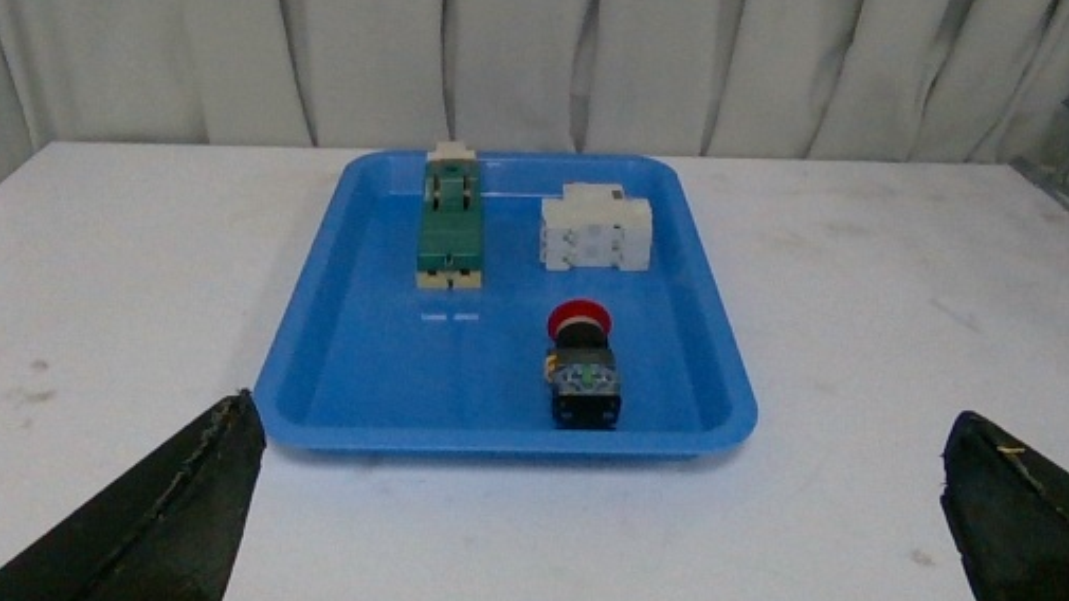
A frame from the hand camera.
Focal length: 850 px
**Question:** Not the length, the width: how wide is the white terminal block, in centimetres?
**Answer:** 7

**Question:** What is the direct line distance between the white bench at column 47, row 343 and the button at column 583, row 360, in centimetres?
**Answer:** 33

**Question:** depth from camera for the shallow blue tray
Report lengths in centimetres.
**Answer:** 51

